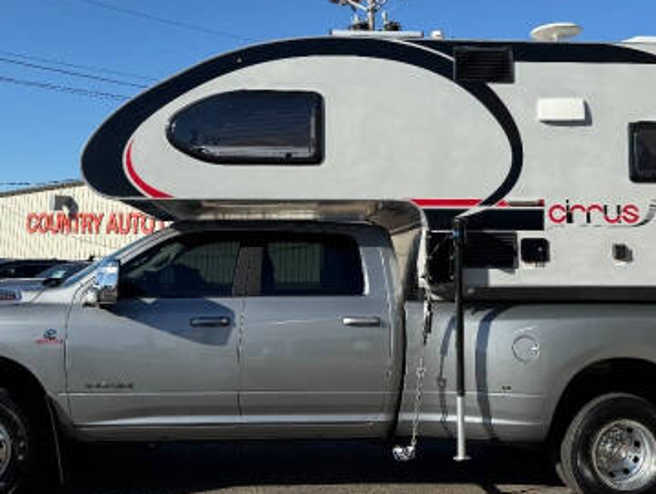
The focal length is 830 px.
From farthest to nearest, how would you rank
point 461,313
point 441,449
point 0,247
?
point 0,247, point 441,449, point 461,313

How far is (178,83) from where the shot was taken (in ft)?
18.5

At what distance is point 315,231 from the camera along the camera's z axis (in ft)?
19.1

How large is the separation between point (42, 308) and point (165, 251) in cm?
86

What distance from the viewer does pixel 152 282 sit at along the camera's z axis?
566 centimetres

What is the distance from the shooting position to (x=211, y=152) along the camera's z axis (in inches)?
221

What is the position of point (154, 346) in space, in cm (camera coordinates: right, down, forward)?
(-112, 64, 549)

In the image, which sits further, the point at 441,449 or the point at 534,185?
the point at 441,449

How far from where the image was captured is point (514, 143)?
18.7 ft

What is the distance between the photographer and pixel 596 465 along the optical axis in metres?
5.56

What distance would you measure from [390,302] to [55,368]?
221 cm

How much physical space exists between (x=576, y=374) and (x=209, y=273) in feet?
8.43

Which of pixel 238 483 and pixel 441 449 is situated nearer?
pixel 238 483

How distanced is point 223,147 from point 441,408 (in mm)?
2288

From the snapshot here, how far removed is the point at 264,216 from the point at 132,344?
131cm

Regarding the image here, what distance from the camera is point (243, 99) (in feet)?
18.5

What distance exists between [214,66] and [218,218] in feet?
3.58

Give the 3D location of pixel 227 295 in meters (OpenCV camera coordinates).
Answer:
(-0.67, 0.32, 5.62)

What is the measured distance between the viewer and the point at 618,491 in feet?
18.1

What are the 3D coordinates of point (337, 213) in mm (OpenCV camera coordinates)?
(68, -250, 6084)

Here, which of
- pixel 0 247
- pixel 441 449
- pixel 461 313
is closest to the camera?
pixel 461 313

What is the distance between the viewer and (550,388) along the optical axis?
18.2 ft
